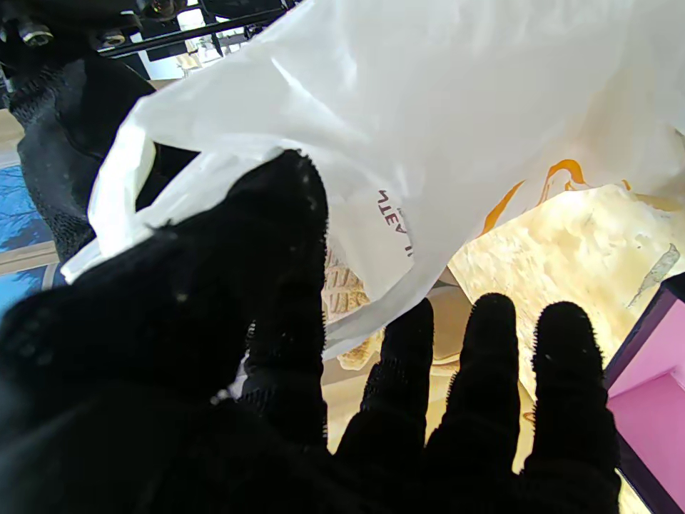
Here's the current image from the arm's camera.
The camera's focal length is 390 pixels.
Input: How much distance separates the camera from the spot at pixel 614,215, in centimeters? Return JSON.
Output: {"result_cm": 26.1}
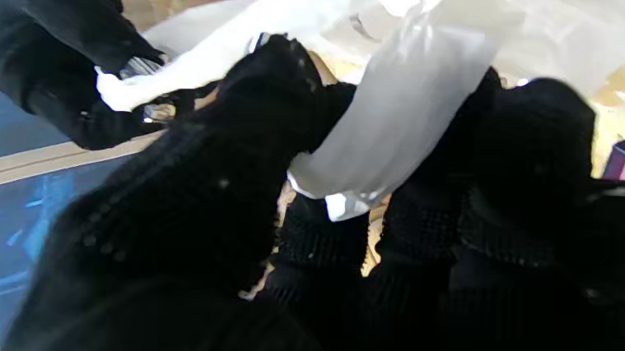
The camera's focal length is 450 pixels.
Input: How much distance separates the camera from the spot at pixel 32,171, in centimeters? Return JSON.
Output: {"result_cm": 64.6}
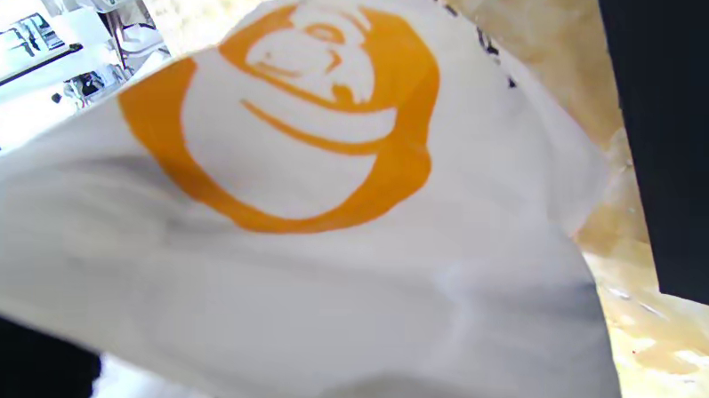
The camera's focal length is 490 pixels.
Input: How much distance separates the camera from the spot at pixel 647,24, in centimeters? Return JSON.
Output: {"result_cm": 13.5}
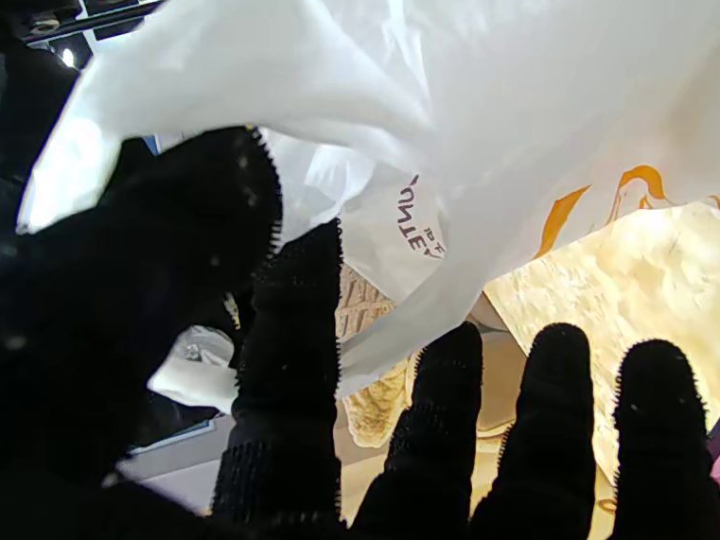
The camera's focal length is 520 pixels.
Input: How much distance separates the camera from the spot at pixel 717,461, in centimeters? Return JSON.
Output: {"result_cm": 22.2}
